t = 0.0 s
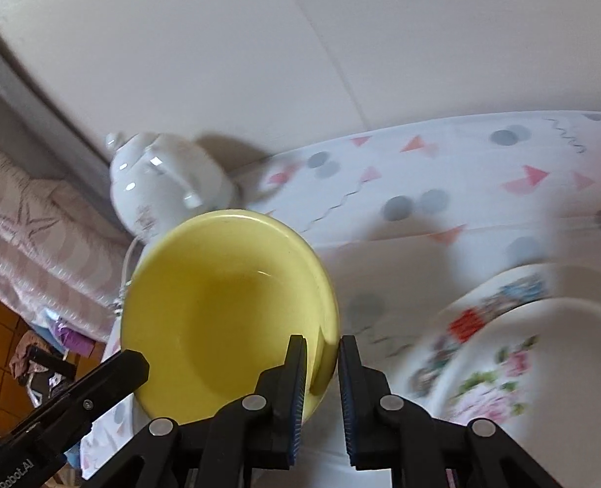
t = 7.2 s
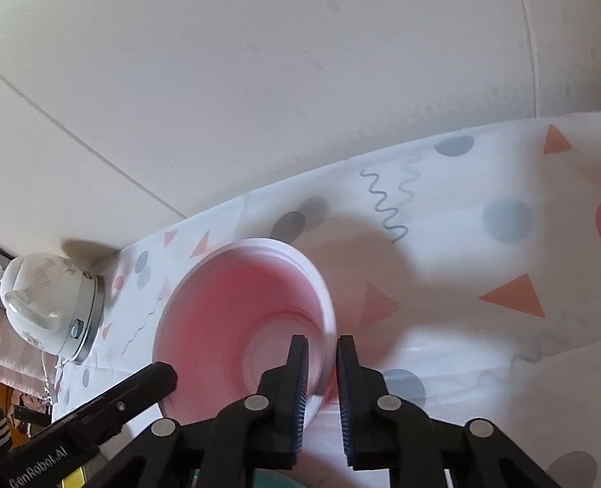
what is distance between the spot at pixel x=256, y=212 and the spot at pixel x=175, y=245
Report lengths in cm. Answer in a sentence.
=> The vector from the spot at pixel x=256, y=212 to the spot at pixel x=175, y=245 has a length of 11.2 centimetres.
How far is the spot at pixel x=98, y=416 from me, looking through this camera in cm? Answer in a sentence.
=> In this image, the depth of the spot at pixel x=98, y=416 is roughly 10.7 centimetres.
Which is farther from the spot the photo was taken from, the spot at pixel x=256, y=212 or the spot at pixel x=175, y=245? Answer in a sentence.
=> Comparing the spot at pixel x=175, y=245 and the spot at pixel x=256, y=212, the more distant object is the spot at pixel x=175, y=245.
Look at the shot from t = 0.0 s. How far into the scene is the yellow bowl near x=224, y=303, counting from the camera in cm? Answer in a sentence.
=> The depth of the yellow bowl near x=224, y=303 is 16.8 centimetres.
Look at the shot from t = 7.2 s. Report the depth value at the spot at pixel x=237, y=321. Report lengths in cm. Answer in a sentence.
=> The distance between the lens and the spot at pixel x=237, y=321 is 18.6 centimetres.
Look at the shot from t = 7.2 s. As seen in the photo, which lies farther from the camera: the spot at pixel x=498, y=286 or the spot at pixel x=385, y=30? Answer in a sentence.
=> Between the spot at pixel x=498, y=286 and the spot at pixel x=385, y=30, the object deeper in the scene is the spot at pixel x=385, y=30.
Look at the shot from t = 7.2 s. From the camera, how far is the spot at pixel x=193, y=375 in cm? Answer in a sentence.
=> The depth of the spot at pixel x=193, y=375 is 16.3 centimetres.
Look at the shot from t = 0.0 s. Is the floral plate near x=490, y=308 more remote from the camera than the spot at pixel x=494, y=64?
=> No
